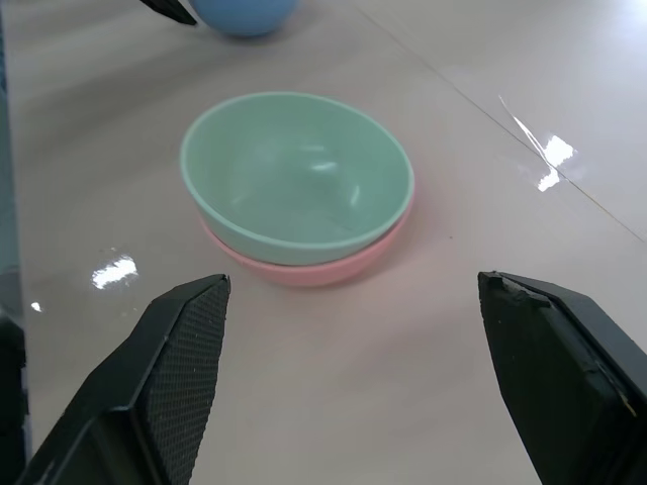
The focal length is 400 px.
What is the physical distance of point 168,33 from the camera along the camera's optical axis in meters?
0.453

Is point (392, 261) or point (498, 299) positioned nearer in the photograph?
point (498, 299)

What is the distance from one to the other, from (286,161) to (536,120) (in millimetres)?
239

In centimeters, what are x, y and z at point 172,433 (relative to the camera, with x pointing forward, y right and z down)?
(6.5, -2.4, 3.2)

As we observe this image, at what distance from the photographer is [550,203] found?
303 mm

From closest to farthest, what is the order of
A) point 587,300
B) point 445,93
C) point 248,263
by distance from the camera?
1. point 587,300
2. point 248,263
3. point 445,93

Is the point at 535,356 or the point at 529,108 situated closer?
the point at 535,356

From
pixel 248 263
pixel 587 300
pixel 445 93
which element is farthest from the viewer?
pixel 445 93

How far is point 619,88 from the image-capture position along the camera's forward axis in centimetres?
38.3

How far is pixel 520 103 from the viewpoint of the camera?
1.230ft

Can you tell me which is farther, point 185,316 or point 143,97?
point 143,97

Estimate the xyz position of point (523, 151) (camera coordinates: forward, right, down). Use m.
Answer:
(0.337, 0.175, -0.078)

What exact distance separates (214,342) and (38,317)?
23.7cm

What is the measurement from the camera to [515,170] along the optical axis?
0.325 m

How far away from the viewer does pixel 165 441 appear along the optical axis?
0.205ft

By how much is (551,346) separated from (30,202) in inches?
14.77

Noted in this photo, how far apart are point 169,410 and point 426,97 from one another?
0.384 metres

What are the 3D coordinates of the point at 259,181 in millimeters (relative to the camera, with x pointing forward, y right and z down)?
(281, -41, -43)

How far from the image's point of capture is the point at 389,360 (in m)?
0.231

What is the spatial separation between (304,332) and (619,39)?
480 mm

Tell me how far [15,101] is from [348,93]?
0.335m

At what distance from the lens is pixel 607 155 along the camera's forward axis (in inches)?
13.05

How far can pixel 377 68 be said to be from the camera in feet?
1.356
